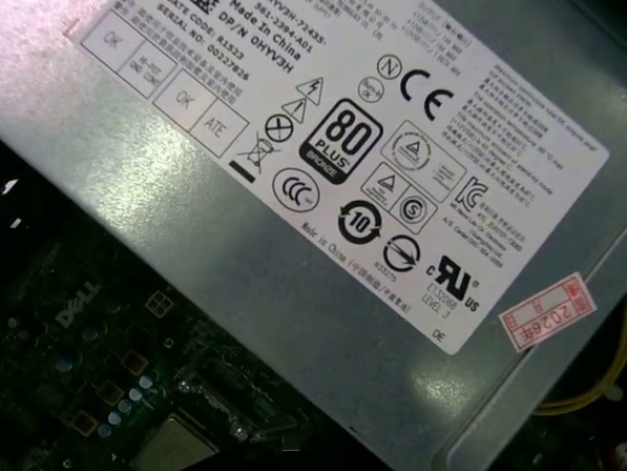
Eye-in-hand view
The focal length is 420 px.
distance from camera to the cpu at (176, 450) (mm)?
The camera is 197 mm from the cpu at (176, 450).
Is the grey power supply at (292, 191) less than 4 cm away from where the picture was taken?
no
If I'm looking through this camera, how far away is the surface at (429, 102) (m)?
Estimated at 0.067 m.
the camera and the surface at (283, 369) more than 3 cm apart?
yes
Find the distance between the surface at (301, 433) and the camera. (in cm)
The surface at (301, 433) sits about 20.7 cm away.
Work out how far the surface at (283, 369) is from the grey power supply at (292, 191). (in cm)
roughly 2.8 cm
